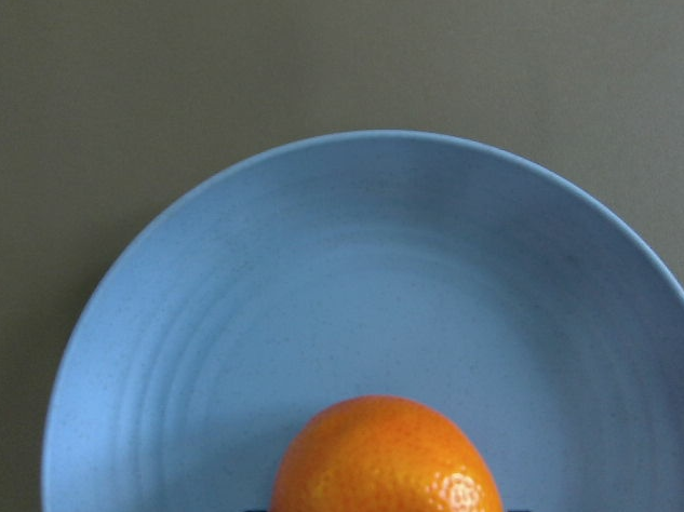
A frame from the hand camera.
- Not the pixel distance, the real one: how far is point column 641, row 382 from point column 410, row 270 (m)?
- Around 0.087 m
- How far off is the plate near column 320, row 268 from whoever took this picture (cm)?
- Around 19.1 cm
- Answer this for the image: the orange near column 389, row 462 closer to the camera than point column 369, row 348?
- Yes
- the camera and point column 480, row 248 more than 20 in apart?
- No
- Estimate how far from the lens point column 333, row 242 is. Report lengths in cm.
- Around 18.9 cm
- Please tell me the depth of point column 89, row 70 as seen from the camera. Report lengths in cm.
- Around 21.2 cm
